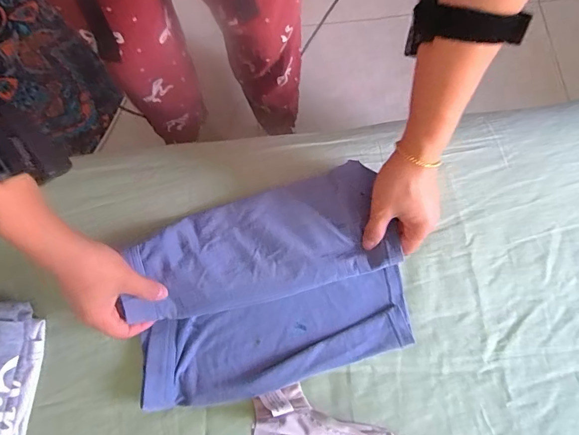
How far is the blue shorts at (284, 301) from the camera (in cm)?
40.3
